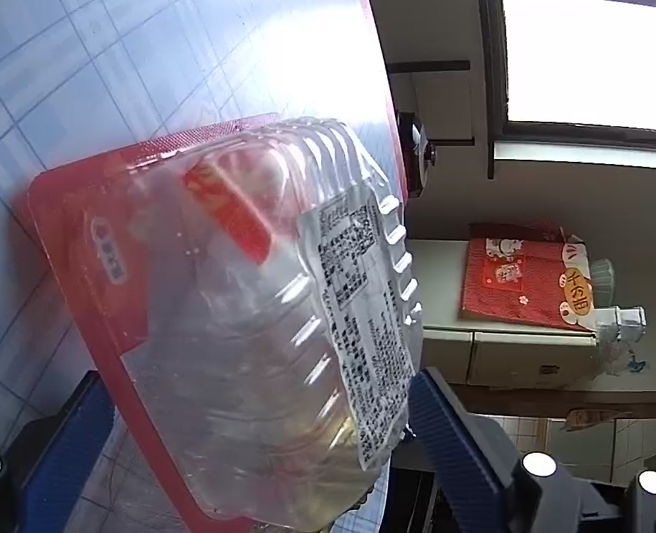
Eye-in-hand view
Operator: Could you estimate how far point [257, 304] is from the camera, in inches? No need to be exact. Digits only.
Robot: 4
Operator: Report the point-to-point distance between point [257, 304] and point [210, 486]. Report lengths in inches. No need to be exact. Digits only.
Robot: 2
Operator: Which is at a greater distance from the camera, point [210, 486] or point [417, 235]?
Robot: point [417, 235]
Operator: I need to know which of point [82, 511] and point [624, 382] is farther from the camera.
Robot: point [624, 382]
Operator: Point [196, 250] is less than 1 in from camera, true?
Robot: No
Operator: How far do you reckon point [624, 382] is from point [82, 511], in inches? No need to be exact. Digits only.
Robot: 92
Operator: depth of point [83, 443]
Report lengths in inches. No need to be exact. Digits only.
Robot: 3
Operator: Measure point [196, 250] to point [417, 235], straight line. Report lengths in inches. No need to be exact. Digits only.
Robot: 81
